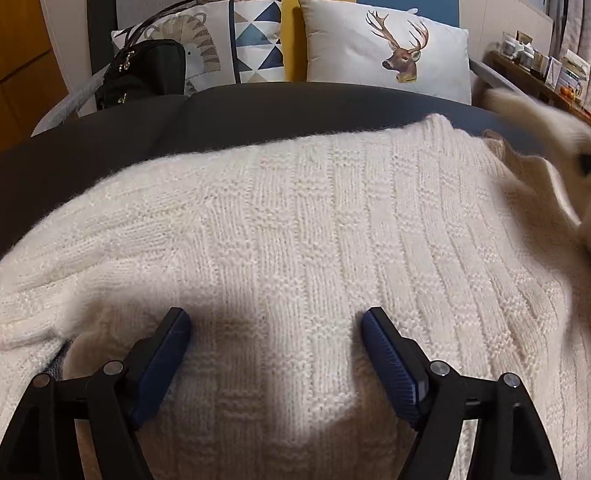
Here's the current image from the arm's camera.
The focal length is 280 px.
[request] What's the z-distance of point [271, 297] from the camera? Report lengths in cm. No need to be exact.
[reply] 12
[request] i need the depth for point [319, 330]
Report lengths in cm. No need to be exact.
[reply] 11
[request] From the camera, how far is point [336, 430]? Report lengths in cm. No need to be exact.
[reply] 9
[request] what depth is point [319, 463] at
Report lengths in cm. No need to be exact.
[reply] 8
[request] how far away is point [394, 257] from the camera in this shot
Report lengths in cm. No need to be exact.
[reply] 13
